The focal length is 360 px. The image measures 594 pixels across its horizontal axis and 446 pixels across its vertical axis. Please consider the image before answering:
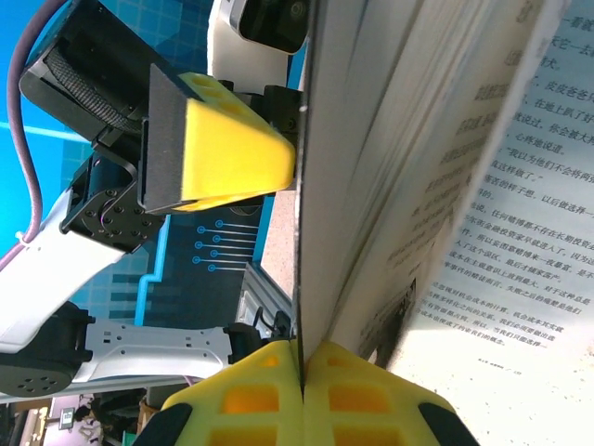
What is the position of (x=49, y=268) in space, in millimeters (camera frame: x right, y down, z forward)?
(-206, 35, 298)

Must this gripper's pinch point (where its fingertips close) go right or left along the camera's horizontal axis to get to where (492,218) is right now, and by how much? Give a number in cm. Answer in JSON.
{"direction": "right", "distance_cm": 15.0}

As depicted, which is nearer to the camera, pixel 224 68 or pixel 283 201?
pixel 224 68

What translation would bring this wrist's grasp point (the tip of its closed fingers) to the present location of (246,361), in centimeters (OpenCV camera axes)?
(-1.3, -0.5, -1.4)

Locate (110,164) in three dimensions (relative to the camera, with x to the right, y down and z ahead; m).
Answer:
(-0.140, -0.046, 0.269)

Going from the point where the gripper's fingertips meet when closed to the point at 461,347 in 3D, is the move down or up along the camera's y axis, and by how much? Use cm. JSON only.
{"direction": "down", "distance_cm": 8.6}

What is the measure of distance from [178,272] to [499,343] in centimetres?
67.9

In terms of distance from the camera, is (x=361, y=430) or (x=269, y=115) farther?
(x=269, y=115)

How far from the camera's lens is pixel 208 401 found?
0.207ft

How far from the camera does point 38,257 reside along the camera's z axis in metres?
0.291

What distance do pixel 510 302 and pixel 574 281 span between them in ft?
0.165

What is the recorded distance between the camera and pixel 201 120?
0.388ft

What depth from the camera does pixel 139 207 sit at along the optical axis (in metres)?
0.267

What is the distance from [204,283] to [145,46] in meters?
0.701

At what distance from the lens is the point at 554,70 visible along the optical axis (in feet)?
0.776

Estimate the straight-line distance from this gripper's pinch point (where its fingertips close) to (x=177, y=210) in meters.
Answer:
0.084

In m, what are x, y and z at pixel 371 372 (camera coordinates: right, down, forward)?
(0.015, 0.029, 0.073)

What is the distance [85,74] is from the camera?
0.668 feet

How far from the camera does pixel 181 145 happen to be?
12.2cm

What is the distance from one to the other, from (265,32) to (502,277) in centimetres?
25.8

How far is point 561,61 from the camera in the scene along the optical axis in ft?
0.770

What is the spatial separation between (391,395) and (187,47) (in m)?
0.783

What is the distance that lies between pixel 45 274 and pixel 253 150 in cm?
27.5

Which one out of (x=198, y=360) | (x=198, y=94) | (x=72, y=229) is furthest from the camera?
(x=198, y=360)

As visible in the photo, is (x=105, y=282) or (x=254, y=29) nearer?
(x=254, y=29)

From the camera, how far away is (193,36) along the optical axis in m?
0.707

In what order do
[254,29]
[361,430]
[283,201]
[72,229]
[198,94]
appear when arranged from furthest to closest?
1. [283,201]
2. [72,229]
3. [254,29]
4. [198,94]
5. [361,430]
